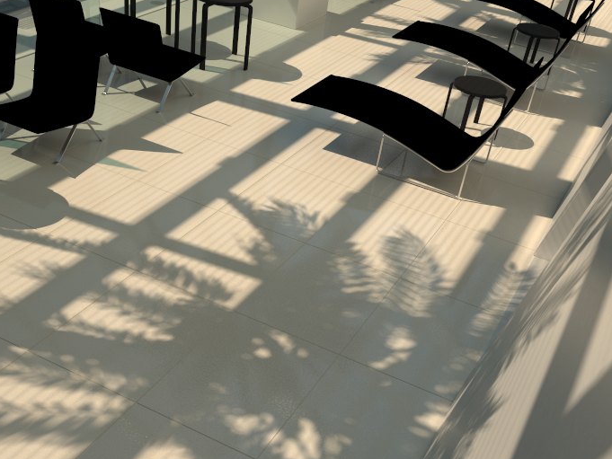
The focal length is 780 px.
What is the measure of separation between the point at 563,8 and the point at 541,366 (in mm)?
12972

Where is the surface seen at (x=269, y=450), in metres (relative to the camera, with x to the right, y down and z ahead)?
(-0.21, 1.25, 4.32)

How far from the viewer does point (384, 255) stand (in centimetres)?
633

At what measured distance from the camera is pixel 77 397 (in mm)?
4482

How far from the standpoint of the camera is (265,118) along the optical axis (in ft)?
27.6

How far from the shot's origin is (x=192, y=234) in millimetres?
6221

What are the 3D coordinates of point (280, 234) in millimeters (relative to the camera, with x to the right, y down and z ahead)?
(-205, 49, 6399)

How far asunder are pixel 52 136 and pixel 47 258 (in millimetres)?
2080

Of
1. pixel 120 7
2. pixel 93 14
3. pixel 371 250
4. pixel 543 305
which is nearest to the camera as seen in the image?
pixel 543 305

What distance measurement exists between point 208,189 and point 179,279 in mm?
1420

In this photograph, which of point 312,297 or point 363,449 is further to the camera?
point 312,297

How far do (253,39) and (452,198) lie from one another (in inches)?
171

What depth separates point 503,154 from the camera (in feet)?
27.5

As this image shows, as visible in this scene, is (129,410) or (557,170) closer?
(129,410)

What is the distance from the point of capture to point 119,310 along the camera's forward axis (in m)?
5.26

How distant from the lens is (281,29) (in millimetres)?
11076

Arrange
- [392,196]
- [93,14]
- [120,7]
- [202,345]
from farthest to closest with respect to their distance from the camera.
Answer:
1. [120,7]
2. [93,14]
3. [392,196]
4. [202,345]

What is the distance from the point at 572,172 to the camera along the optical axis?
26.9 ft

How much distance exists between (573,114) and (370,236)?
4315 millimetres

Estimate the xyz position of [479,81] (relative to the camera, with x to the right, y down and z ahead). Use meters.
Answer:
(1.83, -1.54, 8.65)

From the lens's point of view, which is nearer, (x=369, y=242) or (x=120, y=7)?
(x=369, y=242)

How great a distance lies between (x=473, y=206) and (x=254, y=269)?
2.40 metres

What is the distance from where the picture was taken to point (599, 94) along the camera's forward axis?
410 inches
